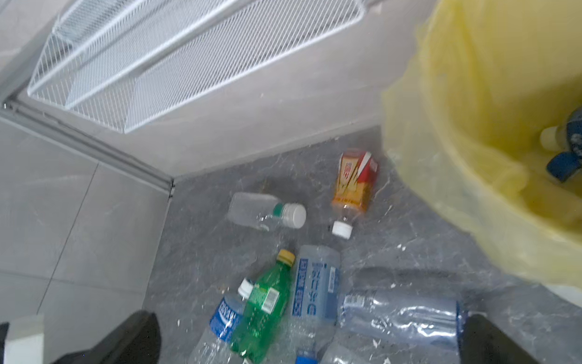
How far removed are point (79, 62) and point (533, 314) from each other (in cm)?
67.2

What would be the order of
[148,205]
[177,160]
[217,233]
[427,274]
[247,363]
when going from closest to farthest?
[427,274]
[247,363]
[217,233]
[177,160]
[148,205]

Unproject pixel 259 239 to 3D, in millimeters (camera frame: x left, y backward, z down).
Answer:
(61, -649, 105)

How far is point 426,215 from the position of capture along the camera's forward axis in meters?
0.466

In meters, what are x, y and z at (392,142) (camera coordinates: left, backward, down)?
(-0.071, -0.211, -0.026)

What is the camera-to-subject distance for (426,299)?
1.281 feet

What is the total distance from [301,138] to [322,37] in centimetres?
38.1

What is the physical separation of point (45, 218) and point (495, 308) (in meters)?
0.866

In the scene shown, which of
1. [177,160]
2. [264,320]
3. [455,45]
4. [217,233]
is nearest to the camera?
[455,45]

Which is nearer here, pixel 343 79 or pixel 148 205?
pixel 343 79

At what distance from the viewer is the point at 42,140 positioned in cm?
74.6

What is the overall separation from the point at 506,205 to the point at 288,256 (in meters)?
0.442

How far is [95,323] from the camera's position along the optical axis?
793 millimetres

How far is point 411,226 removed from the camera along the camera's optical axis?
18.73 inches

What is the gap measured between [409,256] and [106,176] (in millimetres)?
765

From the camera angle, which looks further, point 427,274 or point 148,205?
point 148,205

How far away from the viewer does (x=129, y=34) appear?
0.392m

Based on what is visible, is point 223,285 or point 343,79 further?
point 223,285

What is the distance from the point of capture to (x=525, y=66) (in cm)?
29.9

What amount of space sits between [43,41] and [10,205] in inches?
15.02

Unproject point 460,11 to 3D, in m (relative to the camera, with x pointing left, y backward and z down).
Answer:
(-0.134, -0.228, -0.126)

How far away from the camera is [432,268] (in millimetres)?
439

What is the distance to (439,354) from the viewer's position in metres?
0.404
